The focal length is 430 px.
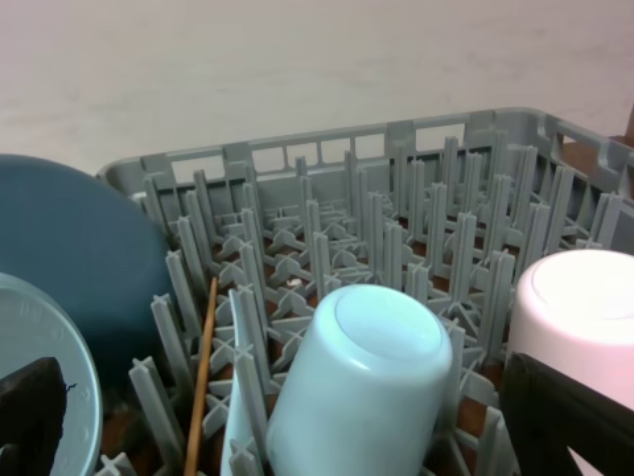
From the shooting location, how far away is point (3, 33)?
469 mm

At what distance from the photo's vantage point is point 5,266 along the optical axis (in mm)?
221

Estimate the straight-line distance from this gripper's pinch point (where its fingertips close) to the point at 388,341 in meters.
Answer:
0.082

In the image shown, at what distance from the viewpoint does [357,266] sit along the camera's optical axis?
408 mm

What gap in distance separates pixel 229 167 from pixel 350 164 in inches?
5.49

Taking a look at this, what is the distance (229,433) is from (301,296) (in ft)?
0.510

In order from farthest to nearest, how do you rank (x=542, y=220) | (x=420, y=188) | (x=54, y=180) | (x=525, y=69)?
(x=525, y=69) > (x=420, y=188) > (x=542, y=220) > (x=54, y=180)

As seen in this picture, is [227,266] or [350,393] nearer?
[350,393]

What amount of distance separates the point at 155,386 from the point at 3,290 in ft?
0.304

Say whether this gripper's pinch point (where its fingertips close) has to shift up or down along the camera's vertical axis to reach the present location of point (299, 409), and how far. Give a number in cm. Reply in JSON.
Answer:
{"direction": "down", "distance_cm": 3.9}

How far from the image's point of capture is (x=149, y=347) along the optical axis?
0.280 meters

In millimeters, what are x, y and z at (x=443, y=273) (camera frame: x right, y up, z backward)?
(113, -32, -399)

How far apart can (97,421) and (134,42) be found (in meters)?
0.467

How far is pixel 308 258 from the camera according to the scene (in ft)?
1.409

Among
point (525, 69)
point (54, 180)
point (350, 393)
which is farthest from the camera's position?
point (525, 69)

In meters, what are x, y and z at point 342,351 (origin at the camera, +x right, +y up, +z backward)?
(0.009, -0.042, -0.163)

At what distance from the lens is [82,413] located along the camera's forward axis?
171 mm

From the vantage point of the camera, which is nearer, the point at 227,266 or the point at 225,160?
the point at 227,266

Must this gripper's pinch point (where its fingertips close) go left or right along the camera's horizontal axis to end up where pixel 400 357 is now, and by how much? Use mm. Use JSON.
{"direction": "right", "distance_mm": 39}

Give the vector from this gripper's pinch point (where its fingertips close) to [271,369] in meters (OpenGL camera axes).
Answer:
(-0.025, -0.061, -0.214)

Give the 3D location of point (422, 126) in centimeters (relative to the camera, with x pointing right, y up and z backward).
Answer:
(11.8, 12.7, -49.7)

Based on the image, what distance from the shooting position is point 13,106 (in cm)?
50.8

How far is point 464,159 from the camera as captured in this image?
51.5 cm

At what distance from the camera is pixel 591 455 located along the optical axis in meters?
0.069

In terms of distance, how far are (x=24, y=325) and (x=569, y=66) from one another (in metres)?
0.685

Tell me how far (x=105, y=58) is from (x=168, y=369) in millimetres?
402

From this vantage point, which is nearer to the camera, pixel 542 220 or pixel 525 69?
pixel 542 220
